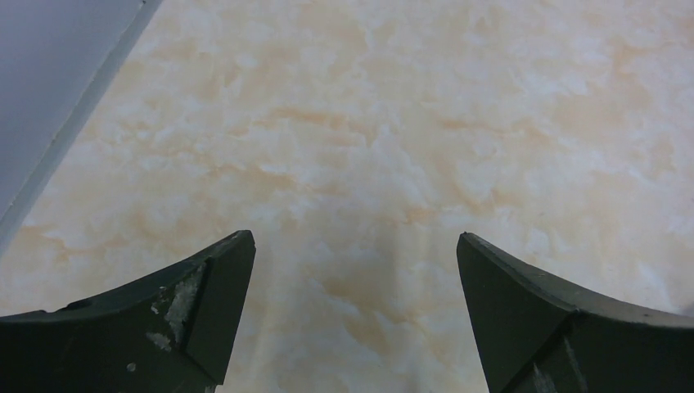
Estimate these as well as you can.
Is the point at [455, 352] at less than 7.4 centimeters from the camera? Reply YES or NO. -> NO
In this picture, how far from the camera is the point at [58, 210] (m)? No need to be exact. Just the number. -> 0.21
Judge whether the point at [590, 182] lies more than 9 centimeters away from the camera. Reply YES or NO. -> YES
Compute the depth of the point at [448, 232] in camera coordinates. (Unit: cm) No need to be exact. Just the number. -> 21
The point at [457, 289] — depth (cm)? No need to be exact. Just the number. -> 20
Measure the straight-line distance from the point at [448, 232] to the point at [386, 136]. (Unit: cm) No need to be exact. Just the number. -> 8
